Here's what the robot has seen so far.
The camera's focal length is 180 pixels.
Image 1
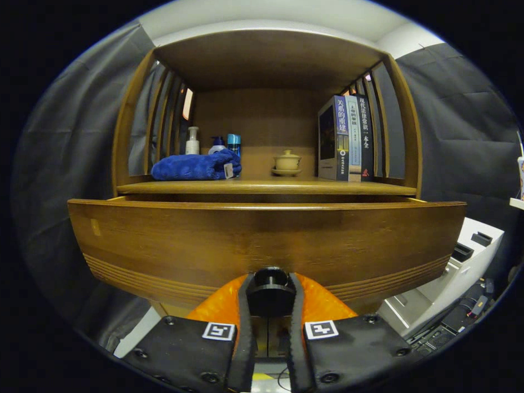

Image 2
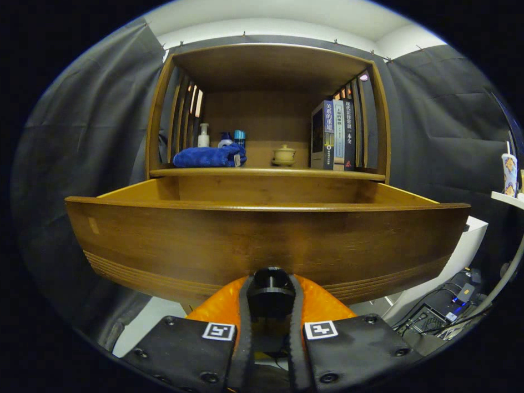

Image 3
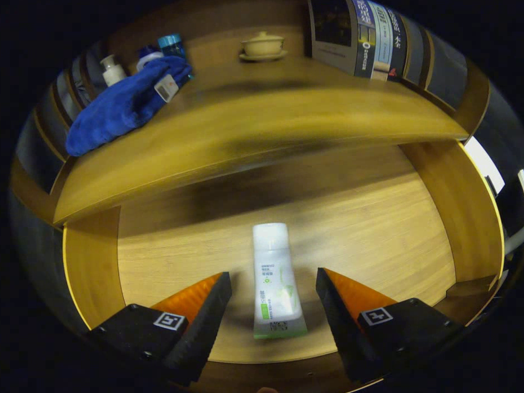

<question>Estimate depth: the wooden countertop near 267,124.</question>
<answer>135 millimeters</answer>
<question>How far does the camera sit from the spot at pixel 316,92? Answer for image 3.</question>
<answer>162 millimeters</answer>
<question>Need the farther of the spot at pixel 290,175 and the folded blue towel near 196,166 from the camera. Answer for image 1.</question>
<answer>The spot at pixel 290,175</answer>
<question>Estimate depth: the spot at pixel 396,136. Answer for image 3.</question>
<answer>119 millimeters</answer>
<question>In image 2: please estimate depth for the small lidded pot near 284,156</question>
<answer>608 millimeters</answer>
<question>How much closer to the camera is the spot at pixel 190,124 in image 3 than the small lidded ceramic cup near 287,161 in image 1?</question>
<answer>348 millimeters</answer>
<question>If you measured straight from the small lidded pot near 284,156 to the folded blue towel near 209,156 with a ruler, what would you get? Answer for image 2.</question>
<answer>265 millimeters</answer>
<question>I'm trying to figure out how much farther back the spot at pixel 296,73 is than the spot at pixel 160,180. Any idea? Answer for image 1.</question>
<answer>60 millimeters</answer>
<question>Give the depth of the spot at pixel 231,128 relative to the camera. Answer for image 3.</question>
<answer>137 millimeters</answer>
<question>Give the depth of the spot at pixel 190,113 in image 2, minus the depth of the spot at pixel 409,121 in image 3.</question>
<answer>436 millimeters</answer>
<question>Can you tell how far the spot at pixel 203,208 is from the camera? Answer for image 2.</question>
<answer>131 millimeters</answer>
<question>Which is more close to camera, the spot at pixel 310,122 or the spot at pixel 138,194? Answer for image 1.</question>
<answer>The spot at pixel 138,194</answer>
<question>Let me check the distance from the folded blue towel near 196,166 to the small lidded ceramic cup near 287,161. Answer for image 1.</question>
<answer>257 millimeters</answer>
